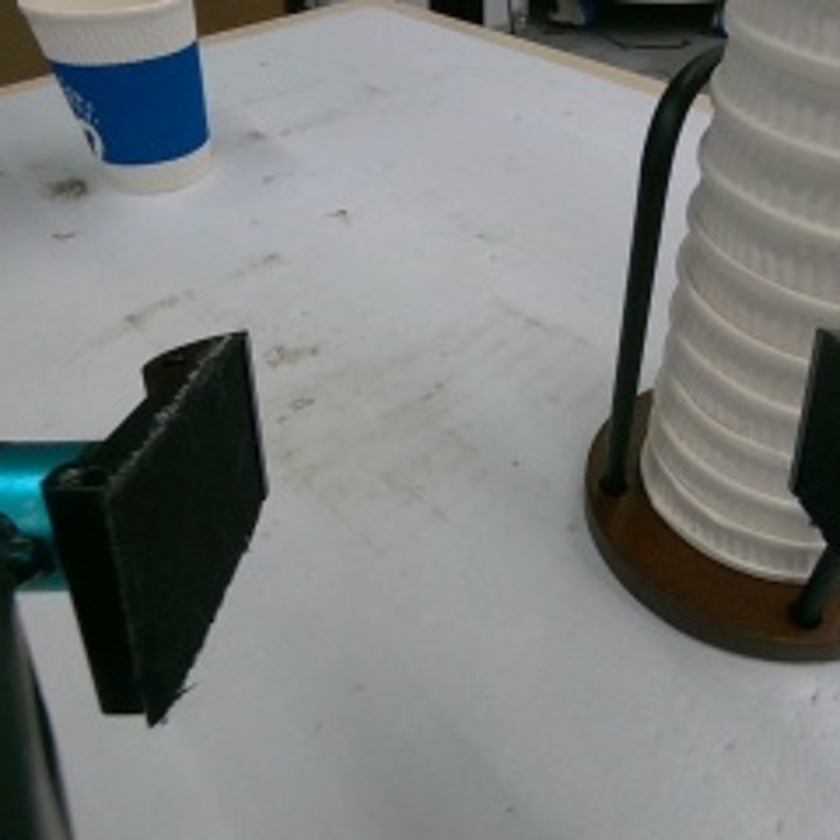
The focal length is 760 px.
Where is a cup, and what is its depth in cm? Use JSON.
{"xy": [120, 50], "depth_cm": 35.3}
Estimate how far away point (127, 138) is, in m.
0.384
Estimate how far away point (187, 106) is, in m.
0.390
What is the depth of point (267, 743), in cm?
18.7
